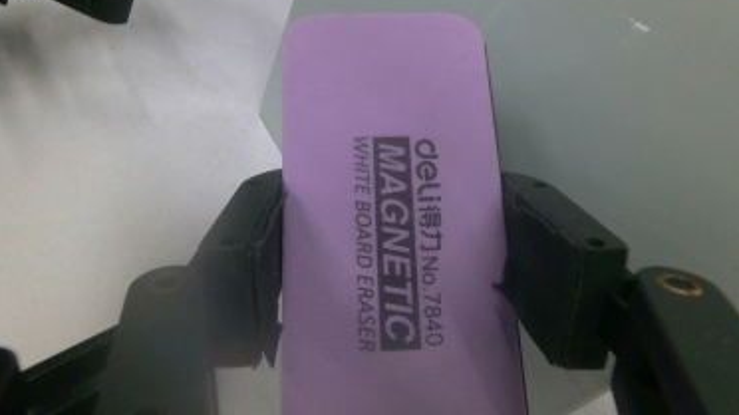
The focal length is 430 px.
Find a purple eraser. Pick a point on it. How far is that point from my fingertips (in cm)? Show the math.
Where the fingertips would meet: pixel (387, 201), depth ~ 11.2 cm
Purple eraser: pixel (402, 322), depth ~ 7.7 cm
Forward = object depth - fingertip depth = 7.7 - 11.2 = -3.5 cm
Right of the fingertips ~ 0.0 cm
Down from the fingertips ~ 2.0 cm
Total distance = sqrt(forward**2 + right**2 + down**2) = sqrt((-3.5)**2 + 0.0**2 + 2.0**2) = 4.0 cm
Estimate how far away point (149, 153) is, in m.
0.248
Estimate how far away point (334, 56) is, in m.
0.089
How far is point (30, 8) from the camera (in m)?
0.334
